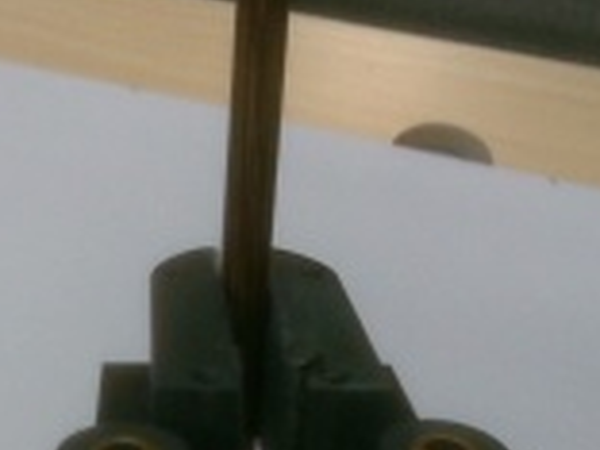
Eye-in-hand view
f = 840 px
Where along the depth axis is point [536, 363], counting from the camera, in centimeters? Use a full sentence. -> The range from the camera to point [536, 363] is 32.4 centimeters.
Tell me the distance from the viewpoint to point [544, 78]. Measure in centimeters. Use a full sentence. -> Measured from the camera, point [544, 78] is 43.4 centimeters away.
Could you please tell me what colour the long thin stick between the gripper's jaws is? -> Dark brown
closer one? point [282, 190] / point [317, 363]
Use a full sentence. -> Looking at point [282, 190] and point [317, 363], the camera sits closer to point [317, 363].
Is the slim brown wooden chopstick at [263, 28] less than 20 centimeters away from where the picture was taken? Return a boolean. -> true
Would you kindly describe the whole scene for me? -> A dark gripper at the bottom of the view holds a long, thin brown stick that runs up to the top edge. Behind it is a plain pale surface, with a strip of light wood beyond and a dark band across the top right. The picture is rather blurry.
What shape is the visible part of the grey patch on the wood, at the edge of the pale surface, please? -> The visible part is roughly a half circle.
